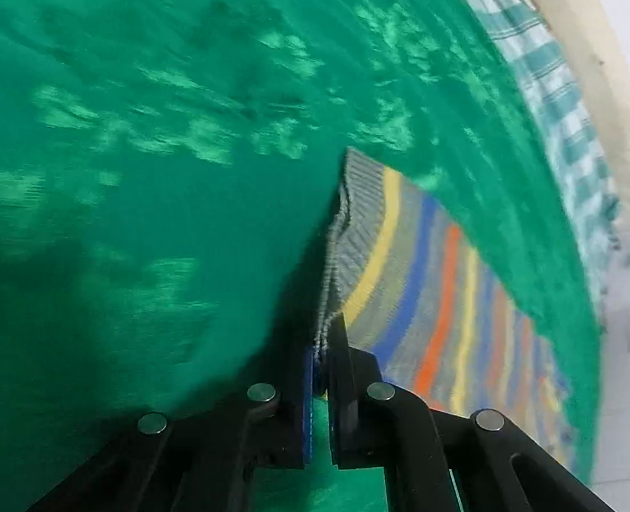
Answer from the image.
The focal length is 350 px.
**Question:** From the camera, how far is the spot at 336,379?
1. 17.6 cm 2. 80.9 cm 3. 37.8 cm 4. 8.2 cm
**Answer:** 4

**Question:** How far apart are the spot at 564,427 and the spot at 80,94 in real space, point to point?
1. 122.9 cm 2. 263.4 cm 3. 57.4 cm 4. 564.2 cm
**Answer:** 3

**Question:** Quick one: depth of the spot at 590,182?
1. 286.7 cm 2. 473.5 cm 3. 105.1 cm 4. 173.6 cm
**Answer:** 3

